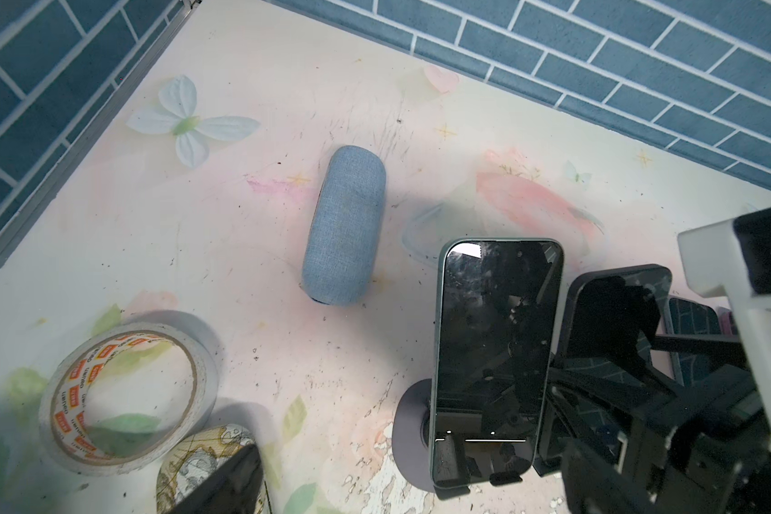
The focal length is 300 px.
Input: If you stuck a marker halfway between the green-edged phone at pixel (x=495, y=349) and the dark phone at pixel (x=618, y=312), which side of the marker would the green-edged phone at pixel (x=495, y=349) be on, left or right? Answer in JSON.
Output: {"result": "left"}
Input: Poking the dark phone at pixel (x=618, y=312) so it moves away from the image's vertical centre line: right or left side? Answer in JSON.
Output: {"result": "left"}
